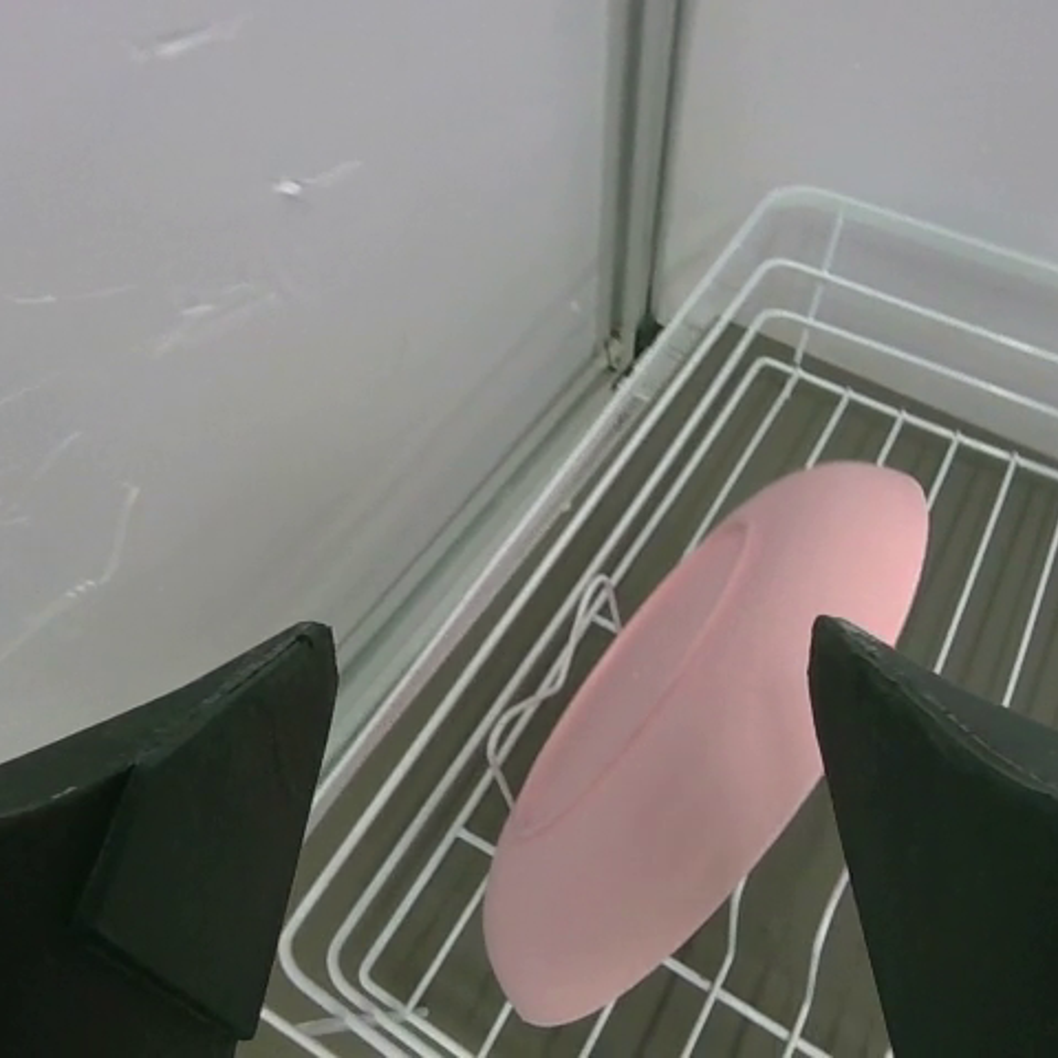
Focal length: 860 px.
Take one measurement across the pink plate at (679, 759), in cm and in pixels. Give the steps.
Actual size ≈ 17.5 cm
Opposite edges: (510, 999), (888, 470)
Apparent size = sqrt((888 - 510)^2 + (999 - 470)^2) = 650 px
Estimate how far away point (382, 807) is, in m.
0.361
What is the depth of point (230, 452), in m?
0.324
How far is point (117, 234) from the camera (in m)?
0.244
